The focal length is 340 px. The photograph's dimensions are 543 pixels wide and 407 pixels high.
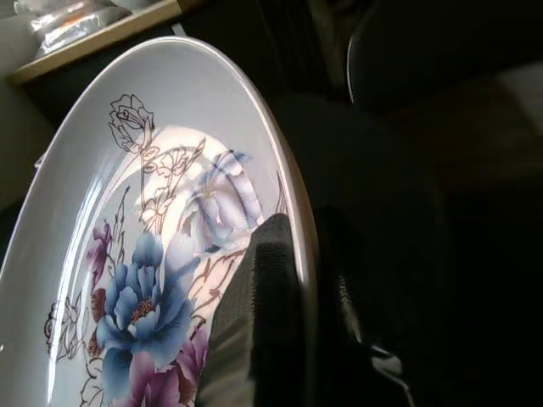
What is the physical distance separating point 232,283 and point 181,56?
3.76 inches

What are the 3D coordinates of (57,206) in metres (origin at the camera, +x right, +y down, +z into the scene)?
(-0.119, 0.005, 0.190)

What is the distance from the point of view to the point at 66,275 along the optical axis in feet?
0.63

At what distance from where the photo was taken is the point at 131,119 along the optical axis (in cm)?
17.0

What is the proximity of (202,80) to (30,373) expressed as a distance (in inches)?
6.90

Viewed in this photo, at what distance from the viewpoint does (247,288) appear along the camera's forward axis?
62mm

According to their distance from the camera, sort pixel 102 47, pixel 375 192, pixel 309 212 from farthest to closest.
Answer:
pixel 102 47, pixel 375 192, pixel 309 212

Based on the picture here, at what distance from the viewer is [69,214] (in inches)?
7.57

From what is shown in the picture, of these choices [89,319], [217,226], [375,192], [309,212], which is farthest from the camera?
[375,192]

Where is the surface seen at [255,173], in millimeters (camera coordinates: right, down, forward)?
(-5, -9, 117)

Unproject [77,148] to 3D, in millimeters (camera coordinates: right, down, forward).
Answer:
(-102, -26, 182)

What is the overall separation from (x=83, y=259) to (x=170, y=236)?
0.07 metres

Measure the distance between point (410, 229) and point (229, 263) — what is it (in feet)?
0.51

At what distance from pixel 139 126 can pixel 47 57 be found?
25.05 inches

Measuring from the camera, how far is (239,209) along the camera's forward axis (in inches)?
4.73

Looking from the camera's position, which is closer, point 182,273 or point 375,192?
point 182,273

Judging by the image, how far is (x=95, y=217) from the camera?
0.613 feet

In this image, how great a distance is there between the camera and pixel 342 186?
292 millimetres

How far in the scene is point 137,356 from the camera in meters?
0.14

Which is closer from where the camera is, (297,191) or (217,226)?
(297,191)

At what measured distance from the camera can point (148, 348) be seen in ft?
0.43

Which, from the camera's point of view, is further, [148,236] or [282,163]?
[148,236]

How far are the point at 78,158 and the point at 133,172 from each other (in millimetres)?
35
